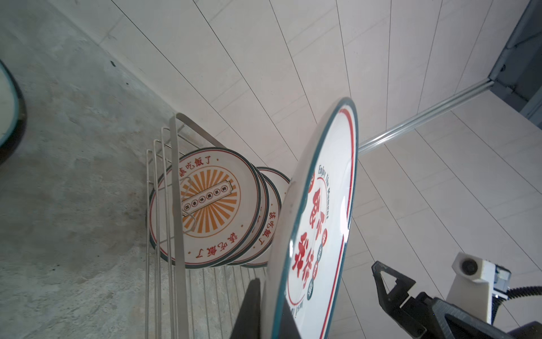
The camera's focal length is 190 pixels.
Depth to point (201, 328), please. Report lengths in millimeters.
Point (201, 328) sits about 307 mm away.
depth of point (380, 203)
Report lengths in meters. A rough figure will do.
Around 0.77 m.
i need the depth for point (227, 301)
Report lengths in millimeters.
About 382 mm.
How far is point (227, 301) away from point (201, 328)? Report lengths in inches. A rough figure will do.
I get 3 in.
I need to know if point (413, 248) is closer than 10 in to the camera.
nope
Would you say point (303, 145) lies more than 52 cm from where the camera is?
yep
